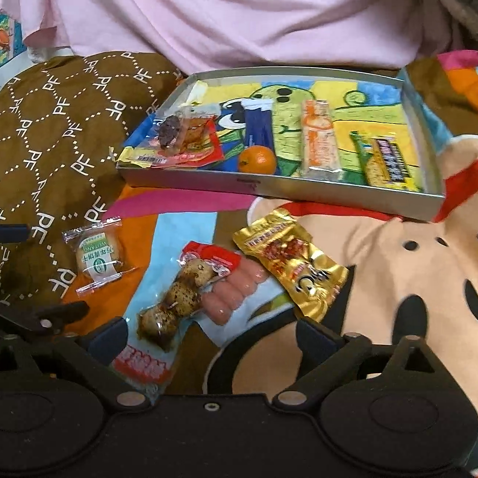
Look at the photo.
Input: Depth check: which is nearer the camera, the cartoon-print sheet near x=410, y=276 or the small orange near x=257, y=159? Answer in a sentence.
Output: When the cartoon-print sheet near x=410, y=276 and the small orange near x=257, y=159 are compared by distance to the camera, the closer is the cartoon-print sheet.
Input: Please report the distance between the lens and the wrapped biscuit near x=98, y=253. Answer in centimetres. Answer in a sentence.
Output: Along the camera's viewing axis, the wrapped biscuit near x=98, y=253 is 25.0 cm out.
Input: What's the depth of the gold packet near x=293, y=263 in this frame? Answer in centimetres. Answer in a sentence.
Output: The gold packet near x=293, y=263 lies at roughly 21.8 cm from the camera.
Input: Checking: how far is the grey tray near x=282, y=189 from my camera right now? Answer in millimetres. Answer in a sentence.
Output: The range from the camera to the grey tray near x=282, y=189 is 239 mm.
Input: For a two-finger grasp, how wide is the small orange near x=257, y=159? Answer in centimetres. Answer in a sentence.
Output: The real width of the small orange near x=257, y=159 is roughly 3.5 cm.
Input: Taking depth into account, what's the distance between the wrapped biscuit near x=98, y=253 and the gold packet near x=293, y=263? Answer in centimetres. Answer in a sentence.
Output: distance from the wrapped biscuit near x=98, y=253 to the gold packet near x=293, y=263 is roughly 18.0 cm
